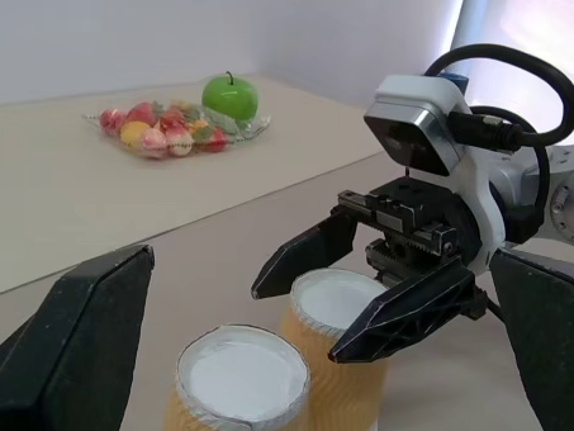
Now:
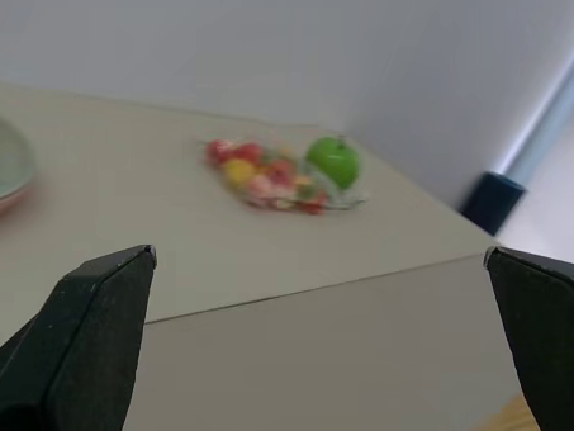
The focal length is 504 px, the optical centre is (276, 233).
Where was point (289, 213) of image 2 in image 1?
[192, 157]
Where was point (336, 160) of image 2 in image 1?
[229, 96]
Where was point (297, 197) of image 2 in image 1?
[193, 139]
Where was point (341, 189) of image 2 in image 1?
[240, 121]
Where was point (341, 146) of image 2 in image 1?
[232, 81]
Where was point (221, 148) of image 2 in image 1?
[110, 117]
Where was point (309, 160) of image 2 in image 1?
[205, 103]
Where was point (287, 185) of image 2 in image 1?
[181, 132]
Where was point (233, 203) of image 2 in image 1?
[131, 162]
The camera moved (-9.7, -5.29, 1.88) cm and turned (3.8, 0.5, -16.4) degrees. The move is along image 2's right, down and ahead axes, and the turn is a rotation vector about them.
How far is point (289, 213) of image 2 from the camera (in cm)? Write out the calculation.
In image 1: (192, 157)
Lens distortion: small
With the camera's turn undone = (192, 157) rotated by (-3.8, -0.5, 16.4) degrees = (208, 169)
Parallax in x = 208 - 289 = -81 px
Pixels from centre = 208 - 276 = -68 px
Depth = (focal length × move right - pixels from centre × move ahead) / parallax = (504 × (-9.7) - (-68) × 1.88) / (-81) = (-4888.8 - (-127.84)) / (-81) = -4760.96 / (-81) = 58.8 cm
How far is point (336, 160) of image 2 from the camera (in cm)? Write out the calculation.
In image 1: (229, 96)
Lens distortion: small
With the camera's turn undone = (229, 96) rotated by (-3.8, -0.5, 16.4) degrees = (261, 123)
Parallax in x = 261 - 336 = -75 px
Pixels from centre = 261 - 276 = -15 px
Depth = (focal length × move right - pixels from centre × move ahead) / parallax = (504 × (-9.7) - (-15) × 1.88) / (-75) = (-4888.8 - (-28.2)) / (-75) = -4860.6 / (-75) = 64.8 cm
